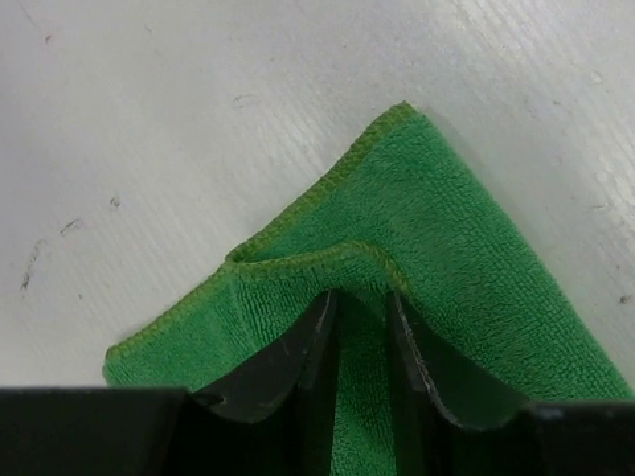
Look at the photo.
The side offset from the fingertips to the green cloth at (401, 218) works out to 11 millimeters to the right.
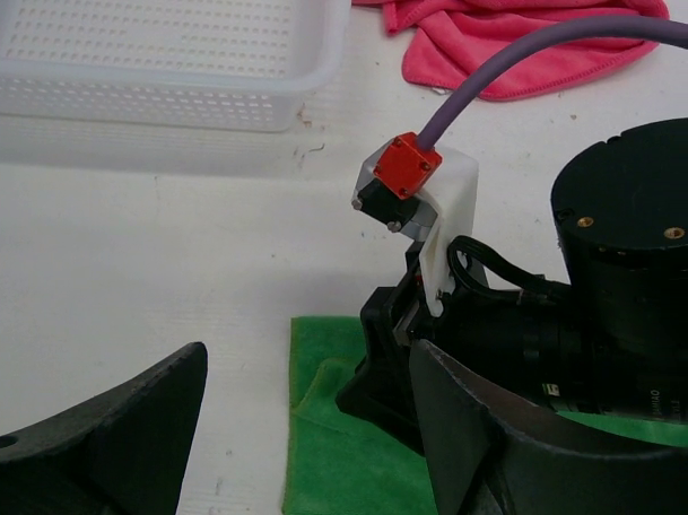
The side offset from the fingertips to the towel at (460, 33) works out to 136 millimeters to the right.
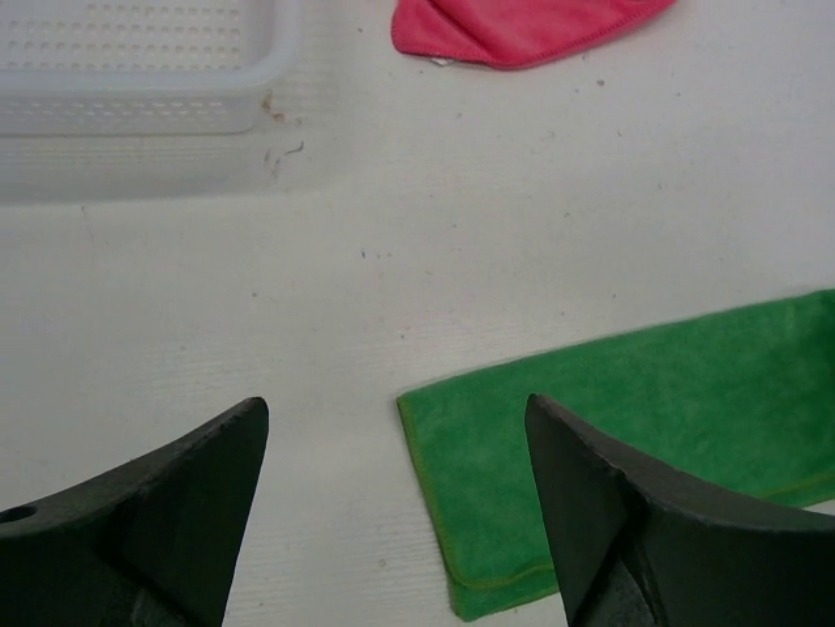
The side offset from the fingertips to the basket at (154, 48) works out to 182 millimeters to the left.
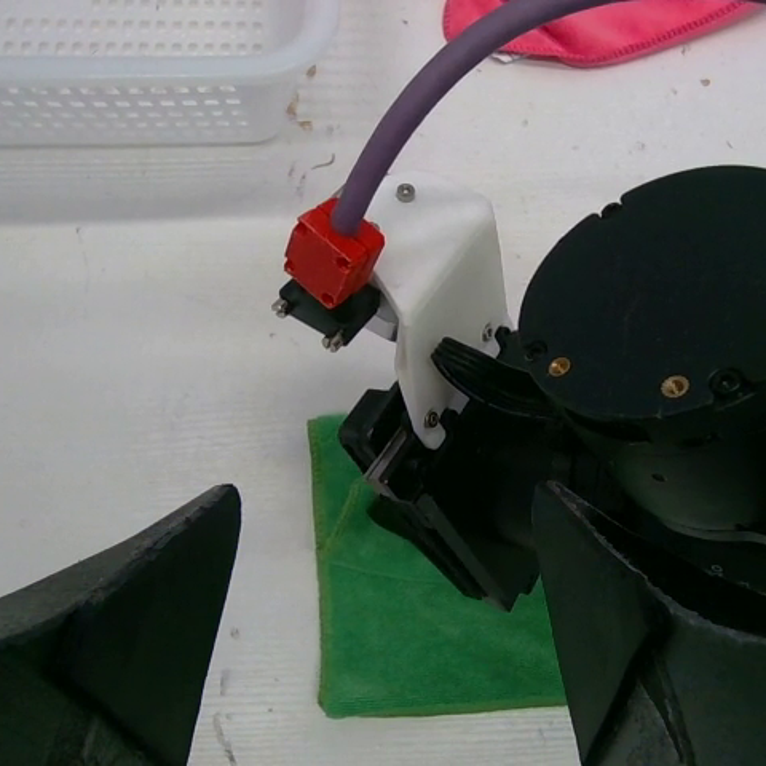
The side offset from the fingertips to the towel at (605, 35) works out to 128 millimeters to the right.
